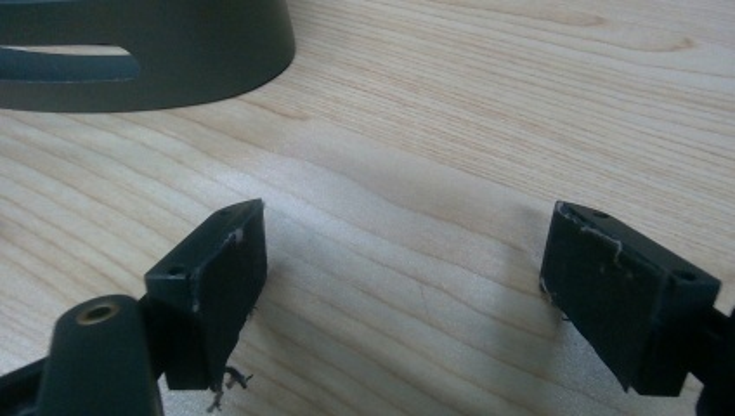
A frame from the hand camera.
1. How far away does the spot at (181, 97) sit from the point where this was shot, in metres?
0.128 metres
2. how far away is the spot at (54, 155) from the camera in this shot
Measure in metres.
0.123 metres
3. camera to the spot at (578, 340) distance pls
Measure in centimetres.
9.4 centimetres
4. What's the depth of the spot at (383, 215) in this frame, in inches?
4.4 inches
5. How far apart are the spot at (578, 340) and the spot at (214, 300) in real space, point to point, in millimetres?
87 millimetres
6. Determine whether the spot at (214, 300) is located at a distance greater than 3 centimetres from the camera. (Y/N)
Y
